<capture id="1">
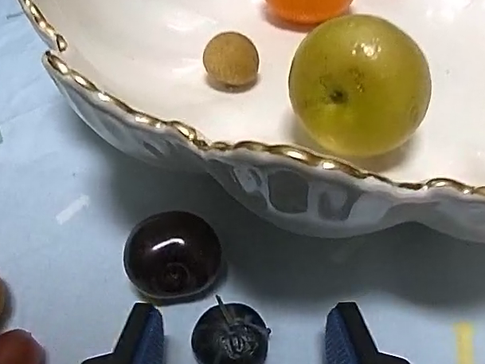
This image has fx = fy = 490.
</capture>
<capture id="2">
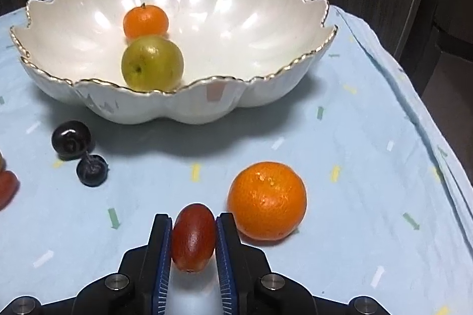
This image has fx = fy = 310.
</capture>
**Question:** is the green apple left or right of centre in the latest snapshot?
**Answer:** left

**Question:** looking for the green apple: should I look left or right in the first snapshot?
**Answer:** right

